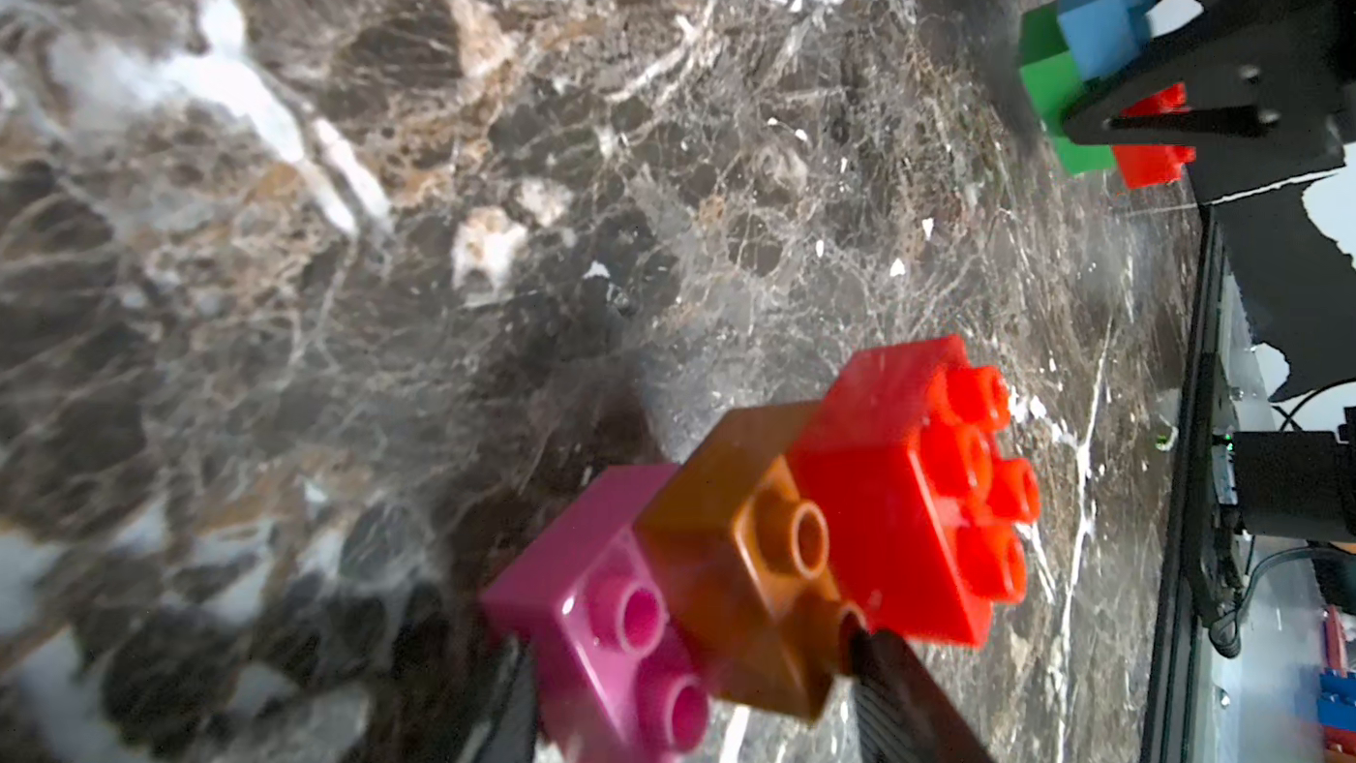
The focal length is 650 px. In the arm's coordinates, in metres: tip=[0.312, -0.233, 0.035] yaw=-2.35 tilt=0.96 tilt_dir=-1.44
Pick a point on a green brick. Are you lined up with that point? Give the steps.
Green brick: pixel (1051, 69)
Where the gripper would land if lowered vertically: (685, 659)
Error right in the image ≈ 0.192 m
Error up in the image ≈ 0.164 m
Image right, in the arm's axes = (cos(yaw), sin(yaw)) = (cos(-2.35), sin(-2.35)) = (-0.703, -0.711)
Image up, in the arm's axes = (-sin(yaw), cos(yaw)) = (0.711, -0.703)
Move = error right * image right + error up * image up = 0.192 * (-0.703, -0.711) + 0.164 * (0.711, -0.703) = (-0.018, -0.252) m
Target = tip + move = (0.312, -0.233) + (-0.018, -0.252) = (0.294, -0.485) m
Distance to move = sqrt((-0.018)^2 + (-0.252)^2) = 0.253 m
Lined up (within 0.02 m)? 0.253 >= 0.02, so no
